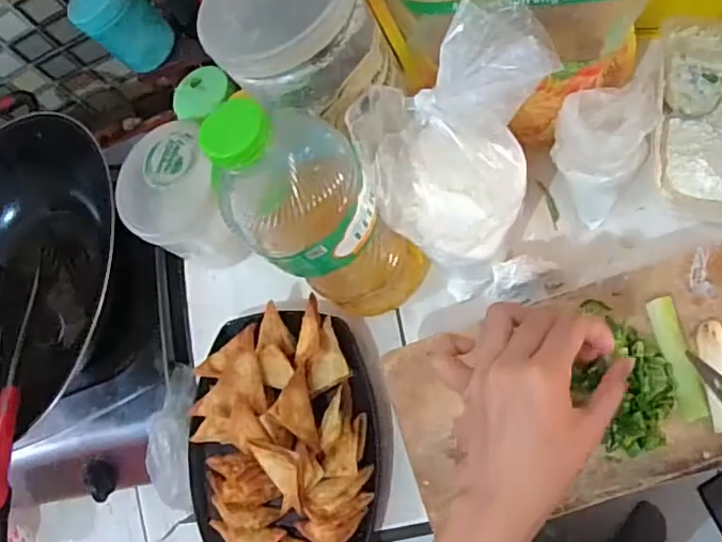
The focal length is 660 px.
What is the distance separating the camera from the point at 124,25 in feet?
1.466

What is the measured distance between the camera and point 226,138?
0.947 ft

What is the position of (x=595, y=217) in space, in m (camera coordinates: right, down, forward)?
(0.170, -0.042, 0.462)

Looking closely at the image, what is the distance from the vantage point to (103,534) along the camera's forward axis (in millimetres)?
725

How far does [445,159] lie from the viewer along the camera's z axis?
15.44 inches

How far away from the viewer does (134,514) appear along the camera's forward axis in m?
0.731

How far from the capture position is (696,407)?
1.173ft

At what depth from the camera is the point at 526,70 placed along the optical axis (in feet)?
0.956

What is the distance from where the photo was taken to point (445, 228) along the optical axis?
16.14 inches

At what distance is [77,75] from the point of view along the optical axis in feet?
2.480
